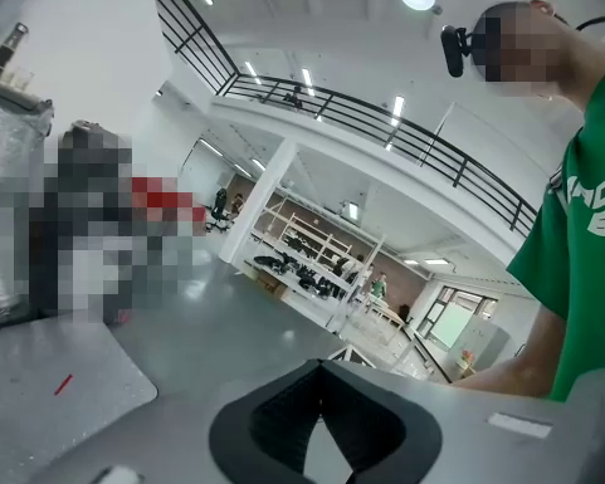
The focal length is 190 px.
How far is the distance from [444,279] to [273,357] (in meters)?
6.507

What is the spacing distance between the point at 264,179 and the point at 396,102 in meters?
4.299

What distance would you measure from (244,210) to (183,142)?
12.201 ft

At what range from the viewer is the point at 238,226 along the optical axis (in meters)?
3.166

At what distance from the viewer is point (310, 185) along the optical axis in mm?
5844

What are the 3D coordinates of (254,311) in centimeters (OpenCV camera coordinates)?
(-61.8, 86.3, 228.7)

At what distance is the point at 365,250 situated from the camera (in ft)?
21.725

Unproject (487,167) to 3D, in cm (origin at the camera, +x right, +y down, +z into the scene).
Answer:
(334.3, -152.7, 257.4)

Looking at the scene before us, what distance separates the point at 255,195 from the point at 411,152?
2.716 m

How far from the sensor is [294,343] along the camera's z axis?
199.2 cm

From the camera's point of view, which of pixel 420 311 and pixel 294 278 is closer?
pixel 294 278

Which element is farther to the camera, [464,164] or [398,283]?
[398,283]

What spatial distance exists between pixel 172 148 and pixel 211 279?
4365 millimetres

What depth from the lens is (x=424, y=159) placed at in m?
2.749

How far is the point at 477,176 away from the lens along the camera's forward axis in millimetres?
2462

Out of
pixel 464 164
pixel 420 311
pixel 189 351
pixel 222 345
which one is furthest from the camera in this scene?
pixel 420 311

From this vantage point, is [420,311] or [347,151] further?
[420,311]

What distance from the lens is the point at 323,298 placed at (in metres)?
3.062

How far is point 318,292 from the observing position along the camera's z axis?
308.0 centimetres

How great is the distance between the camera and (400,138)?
2813 millimetres

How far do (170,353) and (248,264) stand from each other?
238.0cm

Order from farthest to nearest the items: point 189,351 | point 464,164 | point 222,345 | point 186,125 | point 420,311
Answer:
1. point 420,311
2. point 186,125
3. point 464,164
4. point 222,345
5. point 189,351

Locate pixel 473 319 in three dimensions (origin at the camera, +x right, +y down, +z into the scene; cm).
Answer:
(381.0, 162.9, 305.9)
